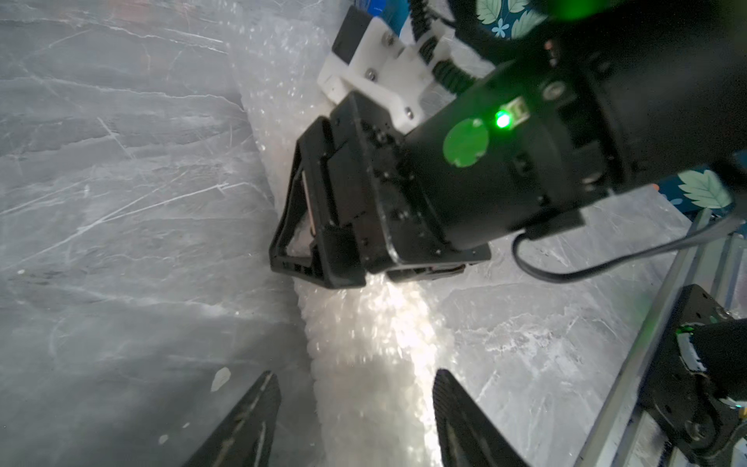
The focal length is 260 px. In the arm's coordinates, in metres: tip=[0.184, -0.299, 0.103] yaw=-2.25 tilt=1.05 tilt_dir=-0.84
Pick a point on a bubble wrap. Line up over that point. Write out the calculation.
Bubble wrap: pixel (363, 331)
Going straight down, the gripper lands at: (325, 393)
Gap right in the picture ≈ 0.007 m
Gap up in the picture ≈ 0.022 m
Picture right, in the arm's axes = (cos(yaw), sin(yaw)) = (cos(-2.25), sin(-2.25)) = (-0.628, -0.778)
Picture up, in the arm's axes = (-sin(yaw), cos(yaw)) = (0.778, -0.628)
Move = gap right × picture right + gap up × picture up = 0.007 × (-0.628, -0.778) + 0.022 × (0.778, -0.628) = (0.013, -0.019) m
Target = tip + move = (0.184, -0.299) + (0.013, -0.019) = (0.197, -0.318) m
Distance to move = √(0.013² + (-0.019)²) = 0.023 m
Lined up already (within 0.02 m)? 0.023 ≥ 0.02, so no
